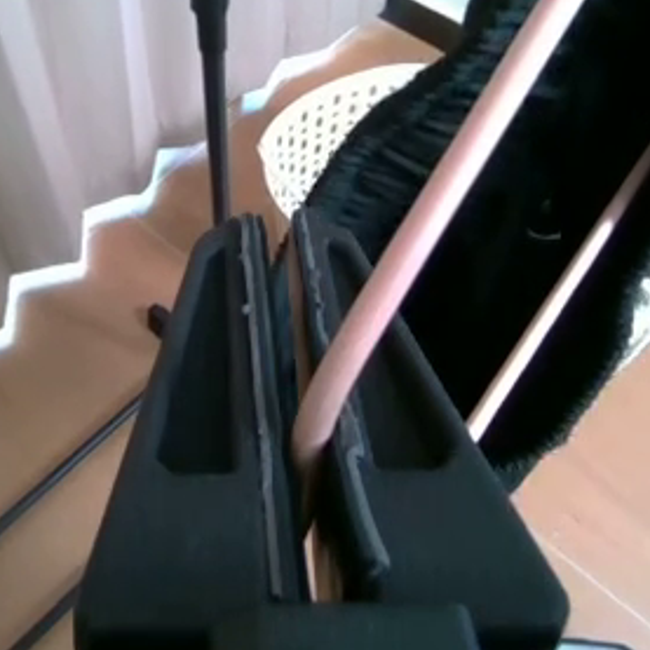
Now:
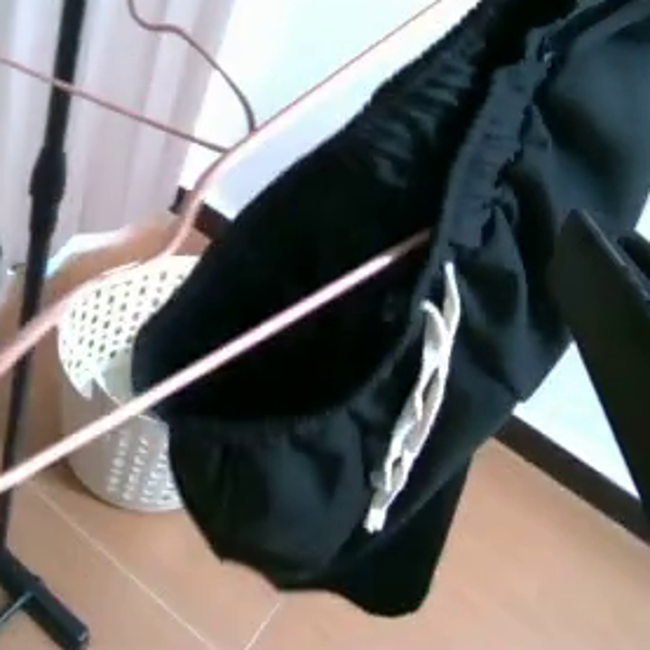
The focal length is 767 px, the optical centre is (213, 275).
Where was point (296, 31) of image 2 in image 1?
out of view
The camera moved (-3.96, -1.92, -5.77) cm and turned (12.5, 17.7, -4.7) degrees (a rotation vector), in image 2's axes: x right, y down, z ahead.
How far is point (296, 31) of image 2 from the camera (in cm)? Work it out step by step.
Match in image 1: out of view, so can't triangulate
Depth by eye: about 165.7 cm
